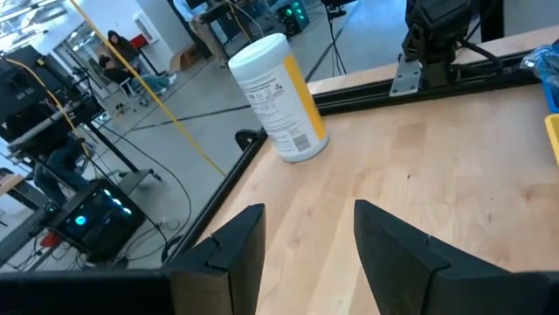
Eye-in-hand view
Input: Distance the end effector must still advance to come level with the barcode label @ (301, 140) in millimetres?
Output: approx. 395mm
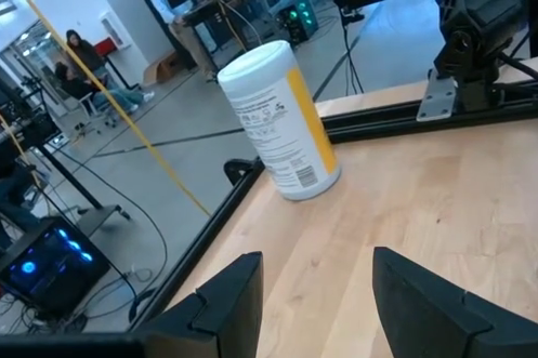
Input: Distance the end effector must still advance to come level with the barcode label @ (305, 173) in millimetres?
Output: approx. 394mm
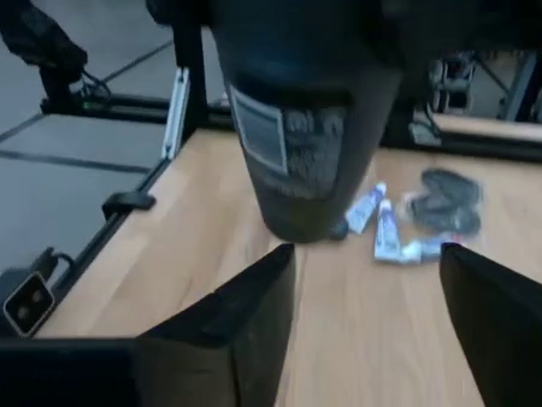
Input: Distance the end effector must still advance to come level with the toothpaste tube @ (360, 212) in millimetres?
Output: approx. 378mm
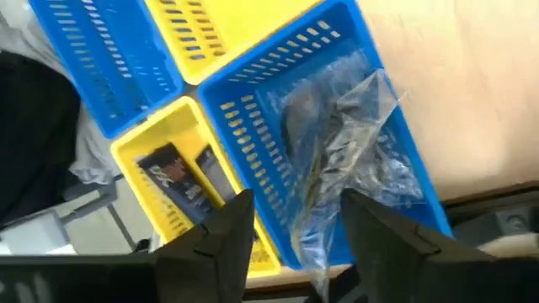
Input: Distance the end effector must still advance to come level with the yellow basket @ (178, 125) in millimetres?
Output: approx. 146mm
